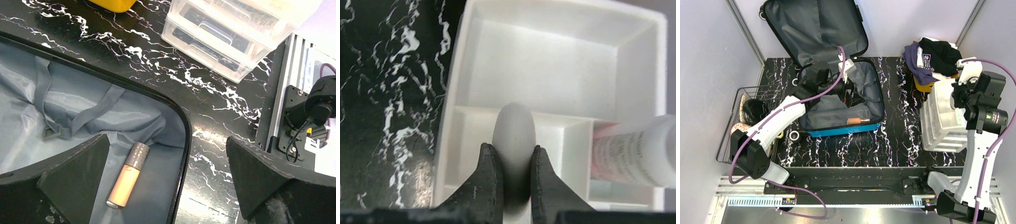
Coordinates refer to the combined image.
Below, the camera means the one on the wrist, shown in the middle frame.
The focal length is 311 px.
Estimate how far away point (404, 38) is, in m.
0.465
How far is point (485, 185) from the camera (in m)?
0.094
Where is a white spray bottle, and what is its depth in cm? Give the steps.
Pixel: (664, 152)
Edges: (671, 115), (671, 188)
Size in pixels = 188 - 115 = 73 px
Real size: about 4.2 cm
Distance = focal length * real size / size in pixels = 311 * 4.2 / 73 = 17.9 cm
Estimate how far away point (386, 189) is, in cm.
42.9
